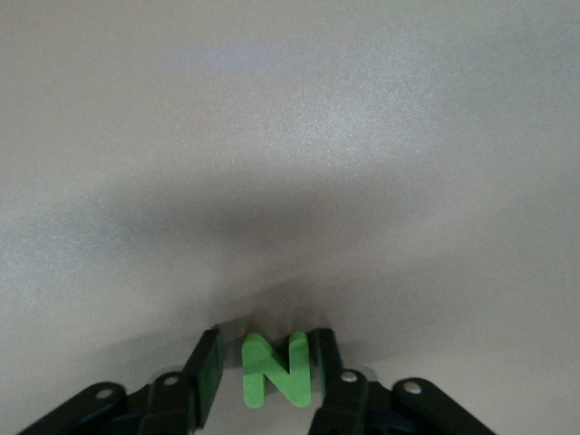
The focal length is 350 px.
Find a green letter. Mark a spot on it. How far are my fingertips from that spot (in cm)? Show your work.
Where the fingertips would meet: pixel (268, 346), depth ≈ 16.4 cm
Green letter: pixel (263, 362), depth ≈ 14.9 cm
Ahead = object depth − fingertip depth = 14.9 − 16.4 = -1.5 cm
Right of the fingertips ≈ -0.1 cm
Down from the fingertips ≈ 0.1 cm
Straight-line distance = √(ahead² + right² + down²) = √((-1.5)² + (-0.1)² + 0.1²) = 1.5 cm
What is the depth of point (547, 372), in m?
0.152
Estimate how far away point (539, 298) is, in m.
0.148
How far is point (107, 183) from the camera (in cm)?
14.5
